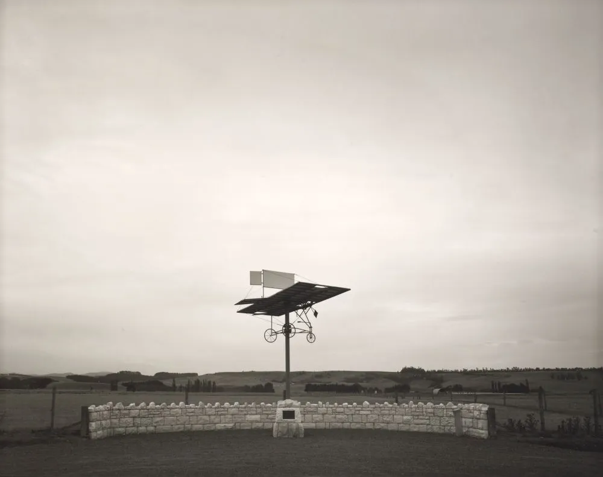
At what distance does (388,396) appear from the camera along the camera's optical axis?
54969 mm

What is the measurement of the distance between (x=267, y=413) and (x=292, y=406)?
2.54 meters

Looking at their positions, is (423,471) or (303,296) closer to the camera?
(423,471)

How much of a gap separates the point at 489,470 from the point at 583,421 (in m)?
17.5

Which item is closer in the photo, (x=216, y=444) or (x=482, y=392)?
(x=216, y=444)

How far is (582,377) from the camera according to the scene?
2384 inches

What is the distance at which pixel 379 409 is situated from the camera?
18.8 metres

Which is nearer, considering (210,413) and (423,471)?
(423,471)

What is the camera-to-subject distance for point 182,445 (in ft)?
47.1

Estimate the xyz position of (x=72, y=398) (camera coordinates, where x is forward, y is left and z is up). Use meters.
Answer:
(42.00, 19.95, -13.98)

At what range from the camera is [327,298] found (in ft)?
56.5

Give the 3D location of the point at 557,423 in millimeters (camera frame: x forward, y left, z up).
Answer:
(23328, -12394, -8963)

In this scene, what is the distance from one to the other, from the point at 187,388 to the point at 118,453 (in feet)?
26.2

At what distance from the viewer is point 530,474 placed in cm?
1023

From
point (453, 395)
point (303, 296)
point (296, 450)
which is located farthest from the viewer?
point (453, 395)

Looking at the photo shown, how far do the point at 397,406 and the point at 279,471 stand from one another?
9.21 m

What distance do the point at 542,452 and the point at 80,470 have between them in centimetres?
1168

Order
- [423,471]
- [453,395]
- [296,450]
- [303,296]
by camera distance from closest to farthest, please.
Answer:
[423,471], [296,450], [303,296], [453,395]

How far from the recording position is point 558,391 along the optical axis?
49.3m

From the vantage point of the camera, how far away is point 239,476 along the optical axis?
393 inches

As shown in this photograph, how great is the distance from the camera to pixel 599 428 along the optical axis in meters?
16.0

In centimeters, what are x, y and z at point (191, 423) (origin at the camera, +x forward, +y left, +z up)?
(1819, 415, -697)

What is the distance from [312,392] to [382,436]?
47.8 metres
